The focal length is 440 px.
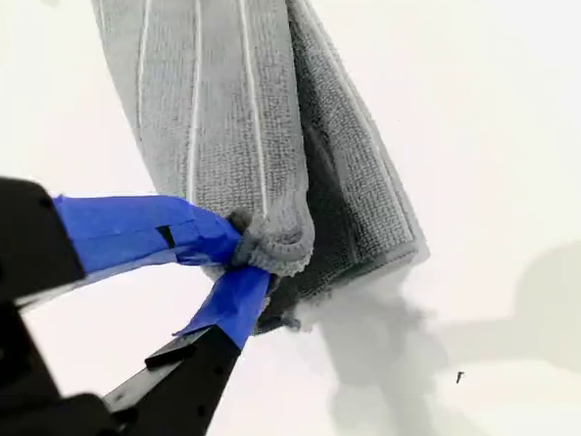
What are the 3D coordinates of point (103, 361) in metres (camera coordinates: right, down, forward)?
(-0.131, 0.100, 0.313)

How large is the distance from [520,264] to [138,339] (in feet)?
0.755

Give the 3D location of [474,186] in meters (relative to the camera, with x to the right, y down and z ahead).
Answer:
(0.072, -0.012, 0.173)

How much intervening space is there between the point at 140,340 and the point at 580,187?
25.5cm

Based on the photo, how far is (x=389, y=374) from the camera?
0.665ft

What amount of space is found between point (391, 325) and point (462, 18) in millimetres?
128

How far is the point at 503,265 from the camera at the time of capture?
6.72 inches

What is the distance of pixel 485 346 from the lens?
17.9cm

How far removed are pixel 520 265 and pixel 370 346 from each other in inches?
2.99

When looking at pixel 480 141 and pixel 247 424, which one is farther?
pixel 247 424

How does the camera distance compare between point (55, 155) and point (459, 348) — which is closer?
point (459, 348)

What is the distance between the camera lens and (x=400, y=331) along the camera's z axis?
0.648 feet

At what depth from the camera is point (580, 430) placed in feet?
0.535

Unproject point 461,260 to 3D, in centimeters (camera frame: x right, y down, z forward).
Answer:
(7.0, 1.7, 17.9)

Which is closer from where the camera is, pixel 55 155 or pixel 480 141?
pixel 480 141

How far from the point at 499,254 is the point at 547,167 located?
36mm

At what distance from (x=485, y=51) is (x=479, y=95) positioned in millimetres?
15

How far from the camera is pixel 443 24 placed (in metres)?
0.167

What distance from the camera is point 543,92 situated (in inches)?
6.09

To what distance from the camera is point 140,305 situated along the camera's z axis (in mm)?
283

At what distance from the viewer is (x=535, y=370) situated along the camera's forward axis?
0.170 meters
